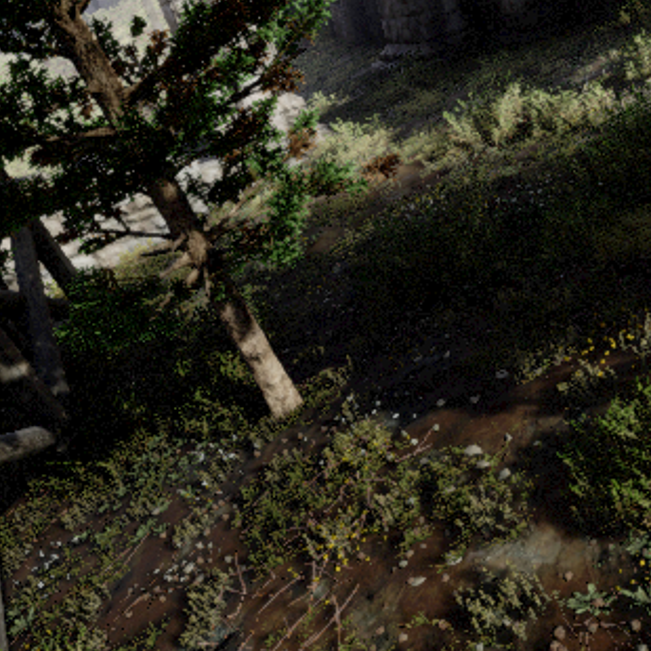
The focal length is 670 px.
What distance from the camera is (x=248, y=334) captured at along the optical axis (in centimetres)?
718

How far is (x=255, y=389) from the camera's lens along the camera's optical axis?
28.3ft

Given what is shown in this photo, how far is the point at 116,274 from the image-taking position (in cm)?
1692

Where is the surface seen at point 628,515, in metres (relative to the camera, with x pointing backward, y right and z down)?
(-3.87, 1.89, 1.19)

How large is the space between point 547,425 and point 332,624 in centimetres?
220

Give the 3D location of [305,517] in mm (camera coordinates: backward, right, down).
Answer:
(-5676, -163, 1690)

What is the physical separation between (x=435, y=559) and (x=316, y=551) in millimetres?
1129

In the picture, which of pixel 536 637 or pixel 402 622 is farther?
pixel 402 622

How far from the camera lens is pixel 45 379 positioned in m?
10.0

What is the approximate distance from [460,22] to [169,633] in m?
17.2

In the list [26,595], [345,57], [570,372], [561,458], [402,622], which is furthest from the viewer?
[345,57]

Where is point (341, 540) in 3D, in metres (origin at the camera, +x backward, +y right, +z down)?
(-5.06, 0.13, 1.70)

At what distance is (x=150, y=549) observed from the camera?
6868 mm

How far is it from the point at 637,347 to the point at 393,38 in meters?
17.2

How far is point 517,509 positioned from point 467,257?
445 cm

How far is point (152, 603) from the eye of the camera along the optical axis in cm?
595

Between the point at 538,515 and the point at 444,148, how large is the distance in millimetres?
10148

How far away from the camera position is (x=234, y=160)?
26.8ft

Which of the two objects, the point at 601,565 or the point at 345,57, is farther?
the point at 345,57

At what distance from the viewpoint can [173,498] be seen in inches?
296

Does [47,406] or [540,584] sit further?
[47,406]

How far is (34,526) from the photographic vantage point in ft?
29.4

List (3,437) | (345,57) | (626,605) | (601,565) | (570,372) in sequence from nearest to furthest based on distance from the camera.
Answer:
(626,605) → (601,565) → (570,372) → (3,437) → (345,57)
